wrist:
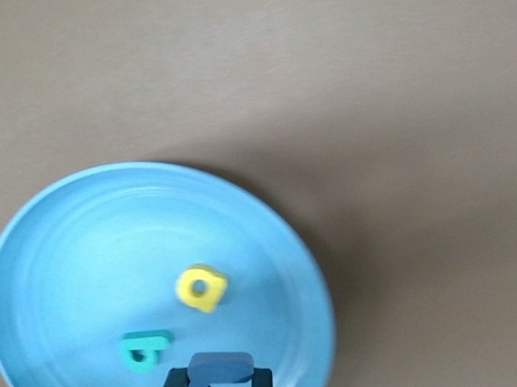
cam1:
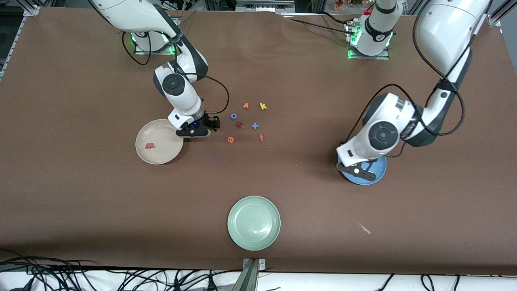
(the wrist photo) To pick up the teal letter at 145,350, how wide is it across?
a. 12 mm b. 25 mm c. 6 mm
b
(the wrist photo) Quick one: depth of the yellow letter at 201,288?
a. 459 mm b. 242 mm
b
